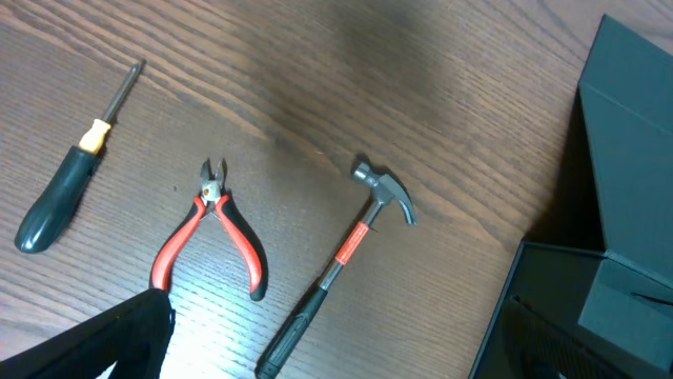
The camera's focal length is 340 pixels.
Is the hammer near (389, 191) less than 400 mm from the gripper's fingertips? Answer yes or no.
yes
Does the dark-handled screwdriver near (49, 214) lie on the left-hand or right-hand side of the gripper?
left
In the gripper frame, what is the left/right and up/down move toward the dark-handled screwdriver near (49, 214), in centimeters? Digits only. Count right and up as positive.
(-19.2, -4.1)
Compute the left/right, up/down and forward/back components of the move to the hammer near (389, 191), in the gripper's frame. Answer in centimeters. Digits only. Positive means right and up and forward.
(4.2, -5.0, 17.7)
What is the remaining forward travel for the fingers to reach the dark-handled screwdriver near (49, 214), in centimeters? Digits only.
12.4
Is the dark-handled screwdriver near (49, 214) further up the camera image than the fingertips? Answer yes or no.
yes
